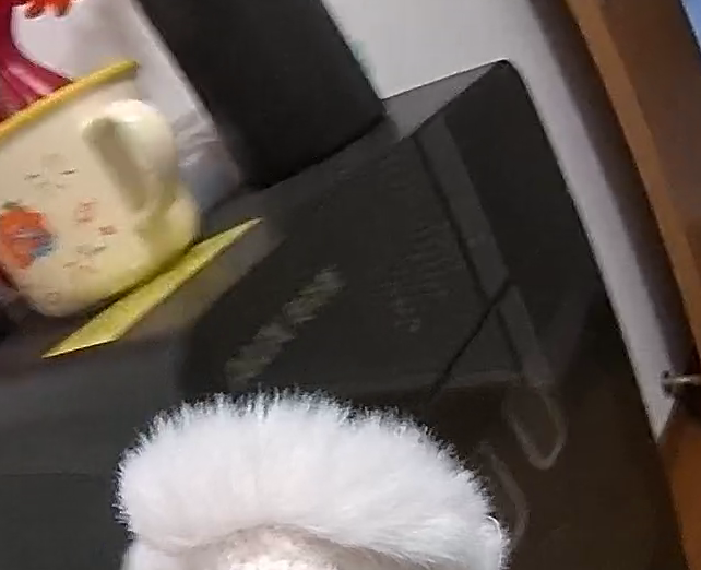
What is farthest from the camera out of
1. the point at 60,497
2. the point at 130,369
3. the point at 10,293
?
the point at 10,293

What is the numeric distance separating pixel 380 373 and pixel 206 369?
0.071m

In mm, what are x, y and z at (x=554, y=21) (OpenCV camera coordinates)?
(298, -396, 1129)

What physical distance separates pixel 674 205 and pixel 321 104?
37.85 inches

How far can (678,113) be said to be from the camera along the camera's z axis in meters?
1.256

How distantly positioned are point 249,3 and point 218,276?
146 mm

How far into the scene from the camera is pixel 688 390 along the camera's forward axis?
1369mm

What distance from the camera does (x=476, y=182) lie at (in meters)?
0.342

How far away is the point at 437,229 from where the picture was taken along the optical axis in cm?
31.4

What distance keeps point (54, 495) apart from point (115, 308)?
7.7cm

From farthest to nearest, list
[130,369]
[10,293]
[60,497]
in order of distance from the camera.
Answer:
[10,293], [60,497], [130,369]

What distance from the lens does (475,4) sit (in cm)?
97.6

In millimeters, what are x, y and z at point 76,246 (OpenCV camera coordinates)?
(-101, -16, 291)

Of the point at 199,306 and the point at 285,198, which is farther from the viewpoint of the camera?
the point at 285,198

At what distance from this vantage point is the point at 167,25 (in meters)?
0.342

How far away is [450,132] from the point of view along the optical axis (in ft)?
1.095

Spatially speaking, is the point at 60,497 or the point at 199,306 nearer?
the point at 199,306

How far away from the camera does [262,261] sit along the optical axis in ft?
0.805

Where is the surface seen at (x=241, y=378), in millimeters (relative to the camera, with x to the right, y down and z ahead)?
(-31, 26, 229)

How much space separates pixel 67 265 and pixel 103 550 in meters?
0.112

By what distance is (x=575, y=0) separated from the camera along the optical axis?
3.471ft

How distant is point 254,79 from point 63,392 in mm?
159
